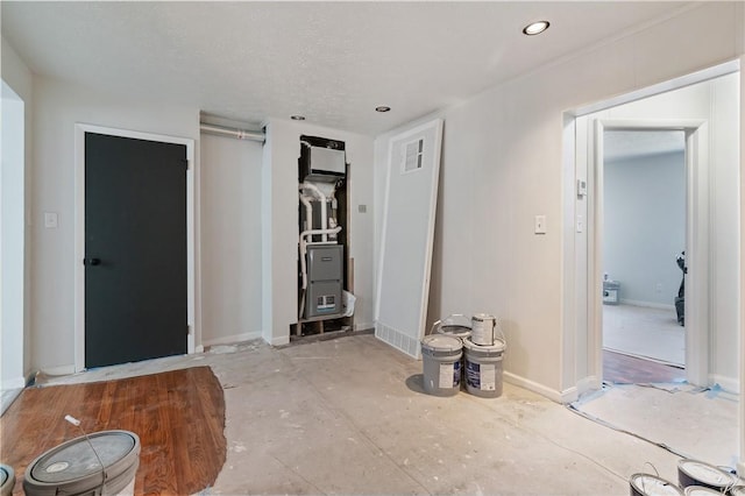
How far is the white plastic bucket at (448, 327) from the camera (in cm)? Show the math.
Opposite edges: (433, 322), (471, 330)
Real size ≈ 34.4 cm
Apparent size = √((471 − 433)² + (330 − 322)²) = 39 px
Focal length ≈ 350 px
Depth = focal length × real size / apparent size = 350 × 34.4 / 39 = 308.7 cm
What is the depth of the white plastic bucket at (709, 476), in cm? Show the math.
Opposite edges: (677, 471), (735, 479)
Real size ≈ 23.0 cm
Apparent size = √((735 − 677)² + (479 − 471)²) = 59 px
Depth = focal length × real size / apparent size = 350 × 23.0 / 59 = 136.4 cm
